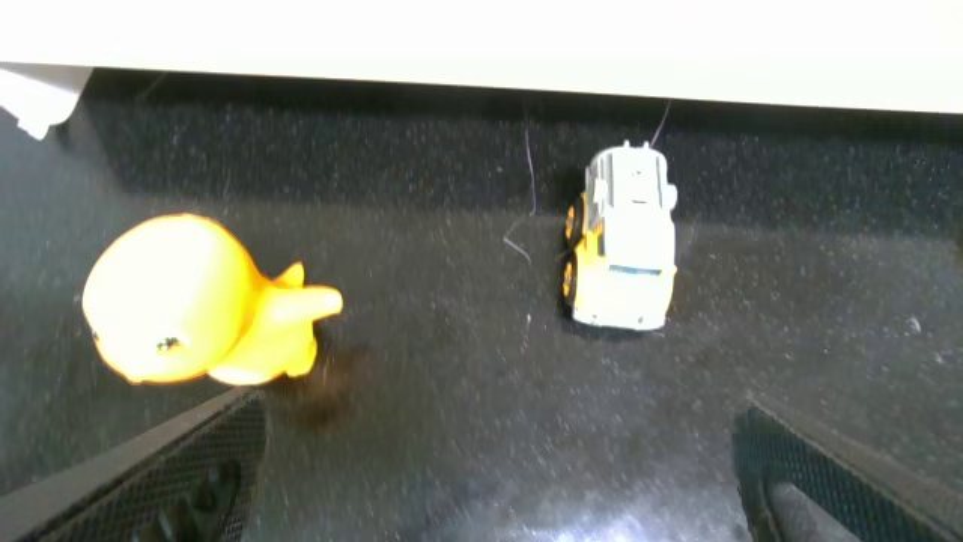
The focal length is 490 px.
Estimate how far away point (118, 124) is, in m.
0.397
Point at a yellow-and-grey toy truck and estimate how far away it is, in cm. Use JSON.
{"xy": [625, 240], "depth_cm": 27.3}
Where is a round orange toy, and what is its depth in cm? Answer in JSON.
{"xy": [190, 301], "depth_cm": 19.6}
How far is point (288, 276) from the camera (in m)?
0.330
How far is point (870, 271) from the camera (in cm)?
34.0
